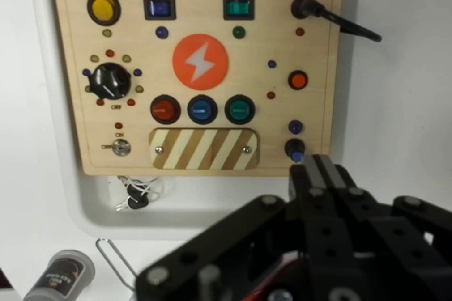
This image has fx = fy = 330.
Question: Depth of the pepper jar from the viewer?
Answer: Estimated at 30.0 cm.

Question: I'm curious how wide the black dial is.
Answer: I'd put it at 3.1 cm.

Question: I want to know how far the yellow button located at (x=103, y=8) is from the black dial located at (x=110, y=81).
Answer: Roughly 5.1 cm.

